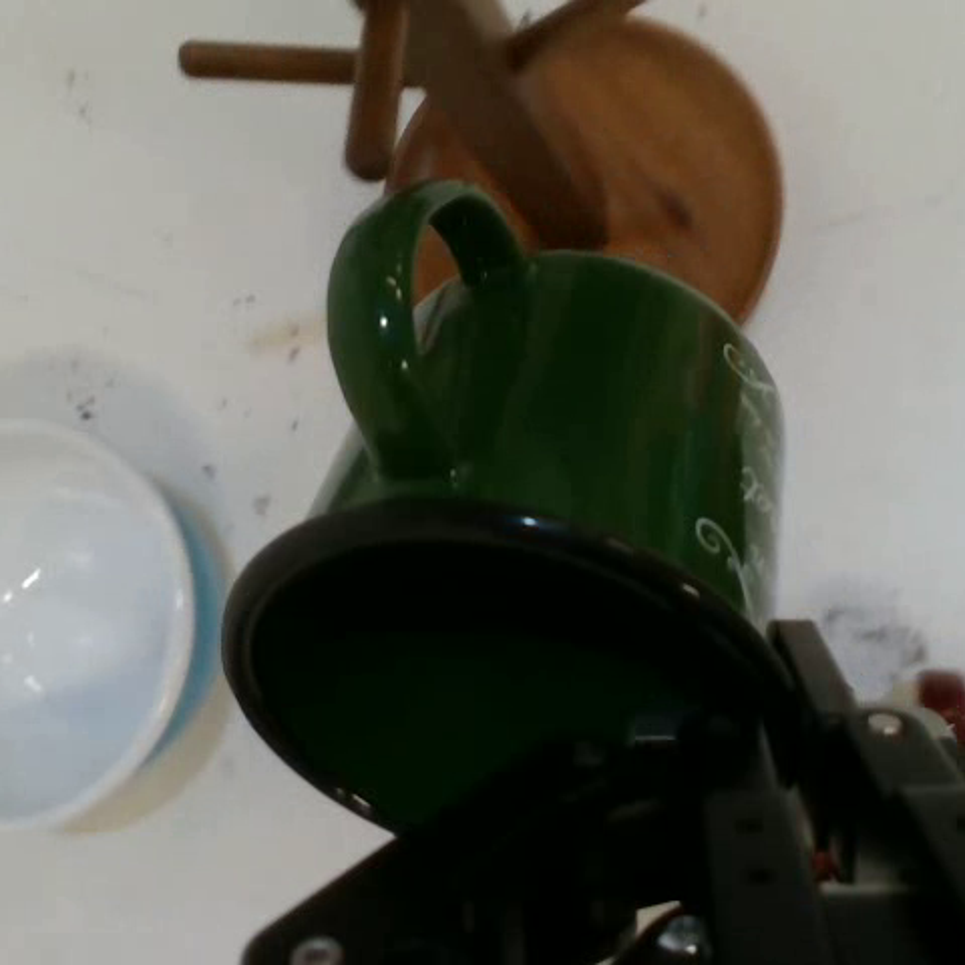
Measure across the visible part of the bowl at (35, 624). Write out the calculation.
Real size ≈ 14.2 cm
Edges: (57, 425), (57, 825)
Size in pixels = 825 − 425 = 400 px
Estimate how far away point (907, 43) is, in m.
0.433
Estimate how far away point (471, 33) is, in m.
0.296
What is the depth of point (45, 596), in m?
0.484
